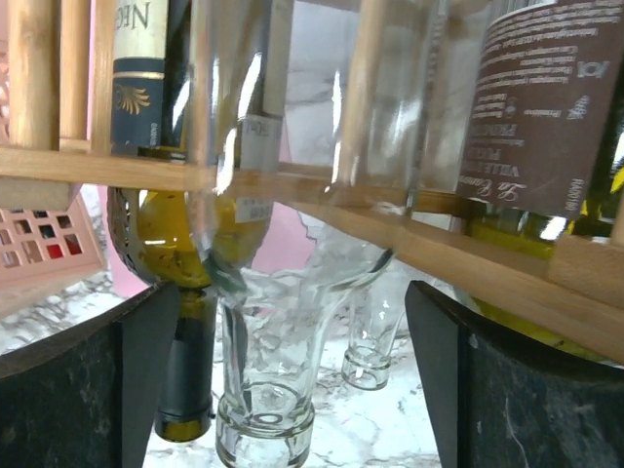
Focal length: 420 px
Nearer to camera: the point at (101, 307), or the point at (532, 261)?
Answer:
The point at (532, 261).
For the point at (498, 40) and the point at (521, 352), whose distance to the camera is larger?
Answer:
The point at (498, 40).
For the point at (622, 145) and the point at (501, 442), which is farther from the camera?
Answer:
The point at (622, 145).
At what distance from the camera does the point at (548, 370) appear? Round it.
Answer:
~7 centimeters.
